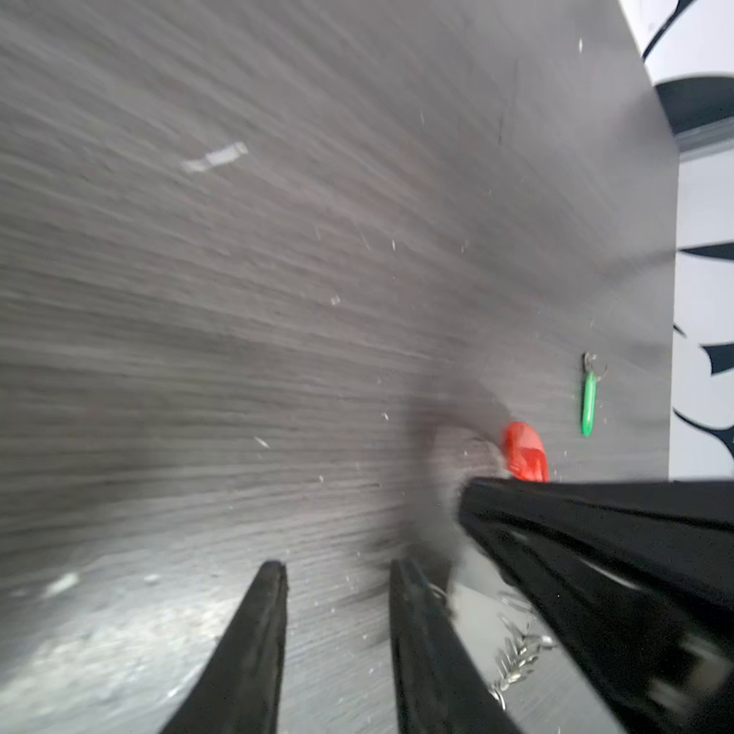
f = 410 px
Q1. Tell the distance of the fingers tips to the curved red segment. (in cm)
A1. 18

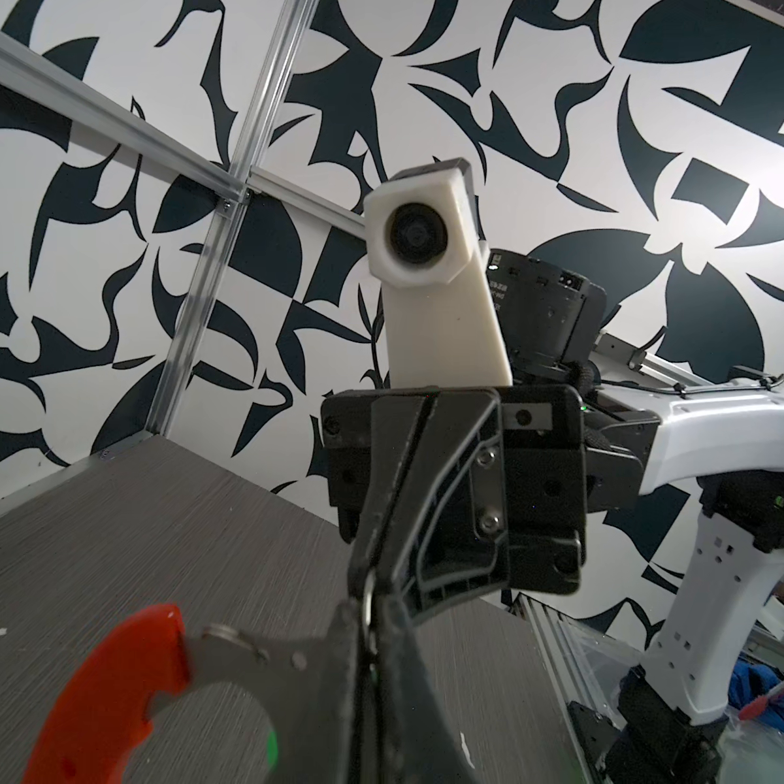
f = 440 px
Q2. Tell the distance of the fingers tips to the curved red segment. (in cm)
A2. 6

